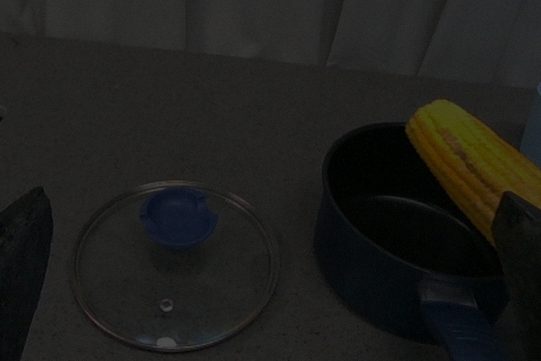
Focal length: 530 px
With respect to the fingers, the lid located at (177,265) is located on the left.
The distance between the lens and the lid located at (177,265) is 43.1 centimeters.
